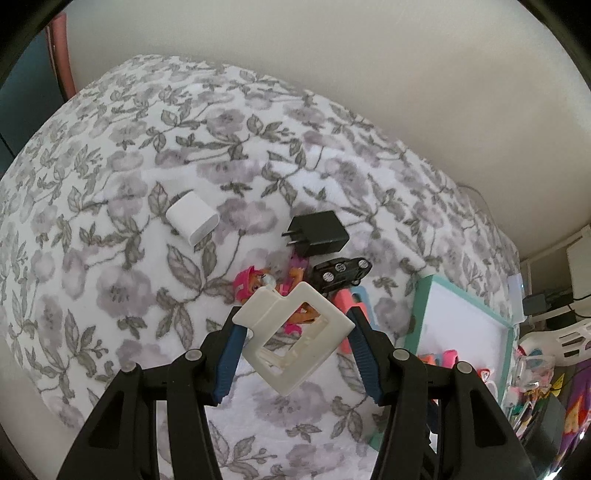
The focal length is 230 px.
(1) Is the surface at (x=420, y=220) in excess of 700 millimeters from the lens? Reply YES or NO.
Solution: NO.
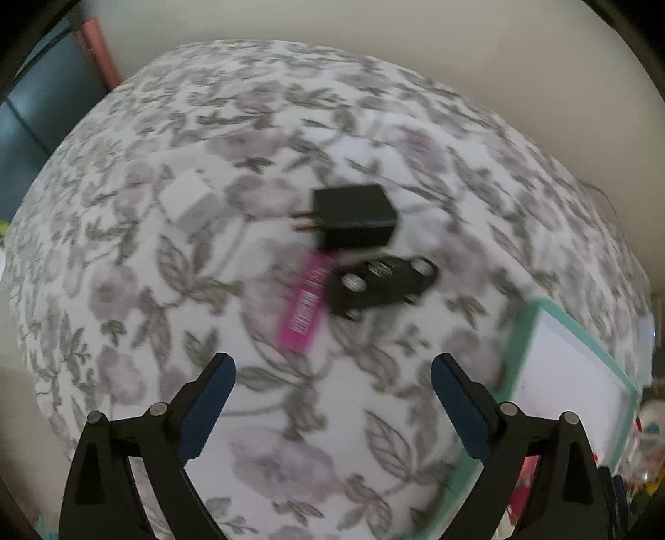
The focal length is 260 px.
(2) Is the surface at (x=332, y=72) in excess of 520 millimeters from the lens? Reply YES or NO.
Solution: NO.
